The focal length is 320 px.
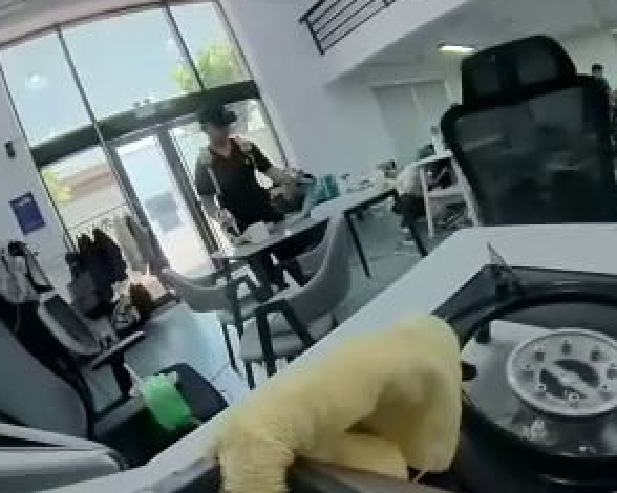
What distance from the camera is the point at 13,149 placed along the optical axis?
280.5 cm

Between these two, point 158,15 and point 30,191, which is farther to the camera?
point 158,15

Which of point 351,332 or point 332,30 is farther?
point 332,30

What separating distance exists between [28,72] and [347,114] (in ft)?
15.885

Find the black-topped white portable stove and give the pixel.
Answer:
[597,380]

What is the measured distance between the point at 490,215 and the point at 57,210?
4.235 metres

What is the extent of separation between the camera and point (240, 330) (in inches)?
56.95

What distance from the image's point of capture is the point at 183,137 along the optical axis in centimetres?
421.1

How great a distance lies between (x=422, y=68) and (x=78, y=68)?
224.65 inches

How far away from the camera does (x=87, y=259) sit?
123.16 inches

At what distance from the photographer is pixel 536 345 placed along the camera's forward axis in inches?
6.93

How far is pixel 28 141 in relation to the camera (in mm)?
3008

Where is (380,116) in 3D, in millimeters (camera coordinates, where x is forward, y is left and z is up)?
(5935, -1376, 2441)

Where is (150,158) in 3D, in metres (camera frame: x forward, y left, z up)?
(3.950, 2.081, 1.251)

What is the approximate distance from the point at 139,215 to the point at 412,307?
13.588 feet

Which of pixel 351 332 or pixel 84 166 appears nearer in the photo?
pixel 351 332

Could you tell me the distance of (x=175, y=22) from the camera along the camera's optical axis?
415.4cm

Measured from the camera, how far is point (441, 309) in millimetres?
242
